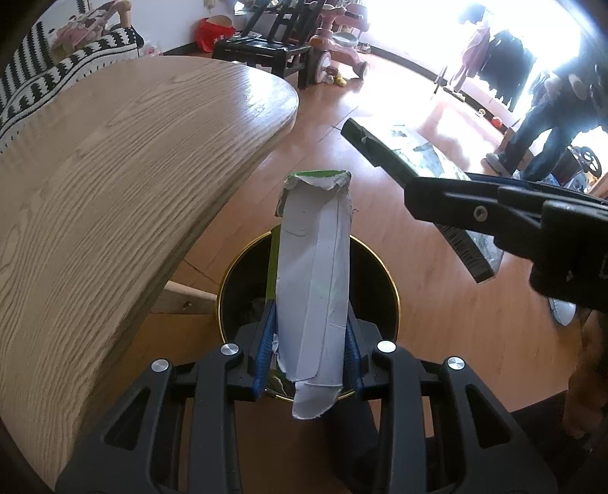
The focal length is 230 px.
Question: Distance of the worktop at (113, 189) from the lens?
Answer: 104 millimetres.

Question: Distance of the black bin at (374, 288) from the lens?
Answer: 351 millimetres.

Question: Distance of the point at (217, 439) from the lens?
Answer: 40 millimetres.

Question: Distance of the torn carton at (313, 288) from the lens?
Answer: 98 millimetres.

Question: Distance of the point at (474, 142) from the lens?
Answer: 1315 millimetres.

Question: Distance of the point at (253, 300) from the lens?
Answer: 437 millimetres.

